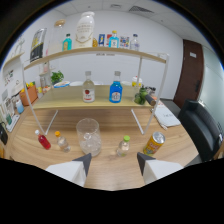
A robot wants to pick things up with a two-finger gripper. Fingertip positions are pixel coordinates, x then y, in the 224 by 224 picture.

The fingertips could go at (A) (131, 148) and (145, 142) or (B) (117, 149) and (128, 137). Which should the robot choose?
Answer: B

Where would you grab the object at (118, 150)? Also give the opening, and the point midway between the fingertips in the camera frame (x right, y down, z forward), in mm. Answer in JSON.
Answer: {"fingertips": [[116, 147], [132, 141]], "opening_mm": 59, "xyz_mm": [42, 101, 261]}

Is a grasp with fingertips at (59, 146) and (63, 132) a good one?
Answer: Yes

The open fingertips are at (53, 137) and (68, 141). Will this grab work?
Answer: Yes

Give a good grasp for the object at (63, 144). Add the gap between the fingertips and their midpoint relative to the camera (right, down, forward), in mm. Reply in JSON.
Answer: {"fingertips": [[52, 137], [68, 141]], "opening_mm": 71, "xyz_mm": [-175, 92, 248]}

